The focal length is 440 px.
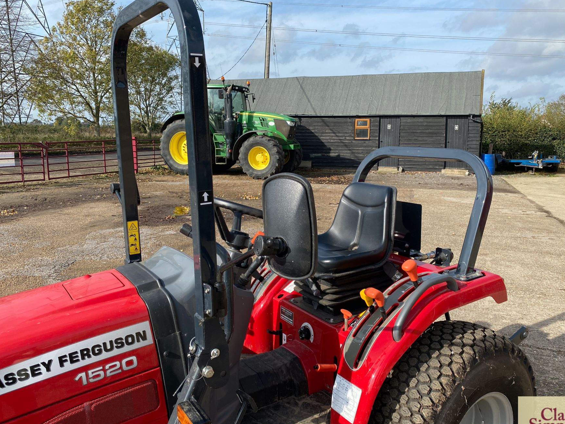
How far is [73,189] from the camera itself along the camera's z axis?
10663 mm

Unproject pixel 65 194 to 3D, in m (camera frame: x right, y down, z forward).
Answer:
(-4.87, -0.40, 9.97)

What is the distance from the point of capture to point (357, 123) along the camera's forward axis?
1784cm

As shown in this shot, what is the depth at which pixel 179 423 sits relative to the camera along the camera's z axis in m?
1.30

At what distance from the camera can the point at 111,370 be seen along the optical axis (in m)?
1.39

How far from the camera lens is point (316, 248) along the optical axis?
56.9 inches

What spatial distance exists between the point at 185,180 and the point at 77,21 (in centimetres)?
1929

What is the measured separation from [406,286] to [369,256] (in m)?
0.22

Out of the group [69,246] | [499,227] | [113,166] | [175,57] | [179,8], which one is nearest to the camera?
[179,8]

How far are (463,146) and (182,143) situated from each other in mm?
10417

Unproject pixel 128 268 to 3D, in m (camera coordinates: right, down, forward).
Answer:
(-0.59, 0.22, 1.71)

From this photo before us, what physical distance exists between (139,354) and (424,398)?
42.0 inches

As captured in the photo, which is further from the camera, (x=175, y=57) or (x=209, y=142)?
(x=175, y=57)

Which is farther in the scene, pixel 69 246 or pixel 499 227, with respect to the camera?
pixel 499 227

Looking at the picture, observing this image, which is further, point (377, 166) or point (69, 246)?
point (377, 166)

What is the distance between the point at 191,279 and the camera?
5.09ft

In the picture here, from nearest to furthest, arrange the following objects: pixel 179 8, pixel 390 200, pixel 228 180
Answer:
1. pixel 179 8
2. pixel 390 200
3. pixel 228 180

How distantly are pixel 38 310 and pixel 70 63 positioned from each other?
28290 millimetres

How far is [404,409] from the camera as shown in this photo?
1.68 m

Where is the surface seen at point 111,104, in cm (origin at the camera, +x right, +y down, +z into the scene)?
(-1115, -698, 2872)

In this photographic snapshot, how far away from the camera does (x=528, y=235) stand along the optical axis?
657 centimetres

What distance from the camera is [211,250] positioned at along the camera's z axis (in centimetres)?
126

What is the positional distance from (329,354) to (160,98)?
33.2 metres
